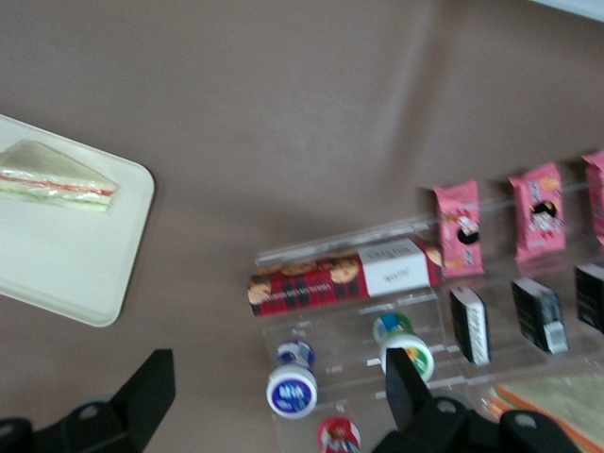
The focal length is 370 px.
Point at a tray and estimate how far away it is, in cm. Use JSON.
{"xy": [85, 274], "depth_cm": 56.5}
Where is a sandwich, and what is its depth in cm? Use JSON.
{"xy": [59, 176], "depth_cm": 54.5}
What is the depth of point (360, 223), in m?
0.540
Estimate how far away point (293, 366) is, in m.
0.410
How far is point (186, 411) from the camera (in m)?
0.594
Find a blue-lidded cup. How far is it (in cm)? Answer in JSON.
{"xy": [291, 391], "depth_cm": 39.8}
